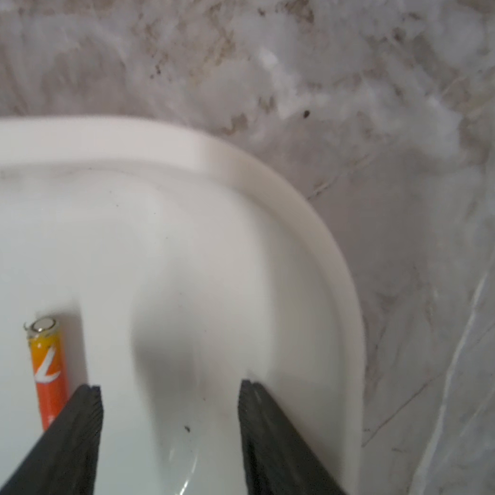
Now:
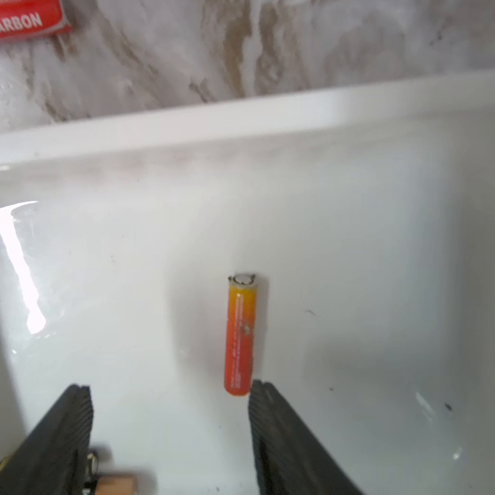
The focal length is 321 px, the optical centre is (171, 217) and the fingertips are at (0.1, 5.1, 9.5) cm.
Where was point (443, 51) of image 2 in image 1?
[163, 85]
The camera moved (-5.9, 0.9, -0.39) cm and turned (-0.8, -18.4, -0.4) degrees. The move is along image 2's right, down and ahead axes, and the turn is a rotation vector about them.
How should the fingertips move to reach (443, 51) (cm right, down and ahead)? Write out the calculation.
In image 1: (163, 85)
Lens distortion: small
Without the rotation = (163, 85) rotated by (0.8, 18.4, 0.4) degrees = (270, 74)
Parallax in x = 270 - 443 = -173 px
Pixels from centre = 270 - 171 = 99 px
Depth = (focal length · move right - pixels from centre · move ahead) / parallax = (321 · (-5.9) - 99 · (-0.39)) / (-173) = (-1893.9 - (-38.61)) / (-173) = -1855.29 / (-173) = 10.7 cm
Right of the camera ≈ 9.1 cm
Down from the camera ≈ -5.2 cm
From the fingertips = (right, down, depth) - fingertips = (9.1, -5.2, 10.7) - (0.1, 5.1, 9.5) = (9.0, -10.3, 1.2) cm
Is that point where the fingertips would close? no
